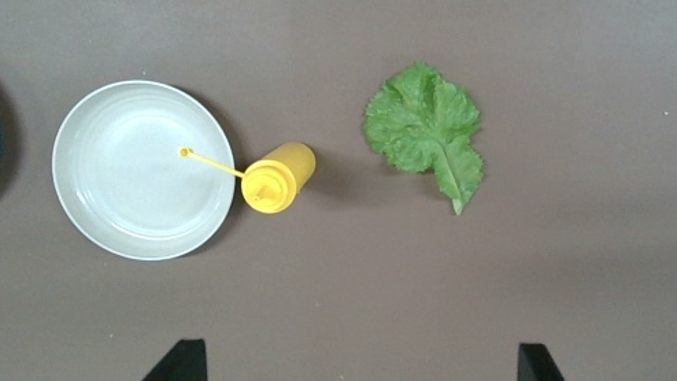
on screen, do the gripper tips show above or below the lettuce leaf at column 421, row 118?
below
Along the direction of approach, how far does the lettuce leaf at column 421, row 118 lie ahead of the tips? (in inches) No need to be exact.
~16 in
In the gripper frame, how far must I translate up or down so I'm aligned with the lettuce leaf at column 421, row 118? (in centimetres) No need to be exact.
up by 6 cm
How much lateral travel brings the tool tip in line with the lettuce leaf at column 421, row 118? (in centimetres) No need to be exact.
right by 4 cm
